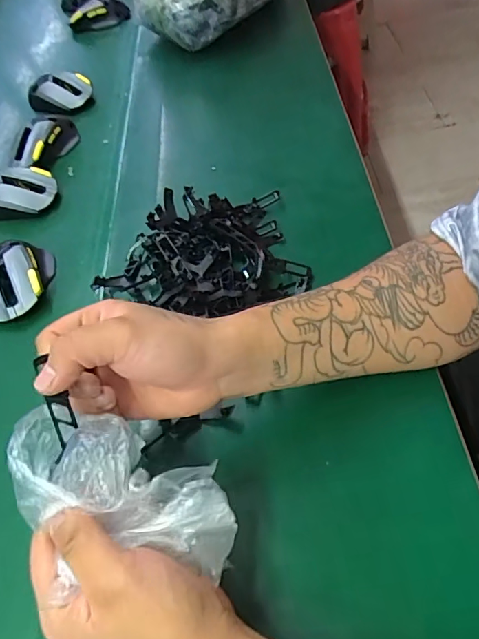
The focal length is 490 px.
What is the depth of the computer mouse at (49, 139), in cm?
66.2
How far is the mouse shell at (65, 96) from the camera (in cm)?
74.2
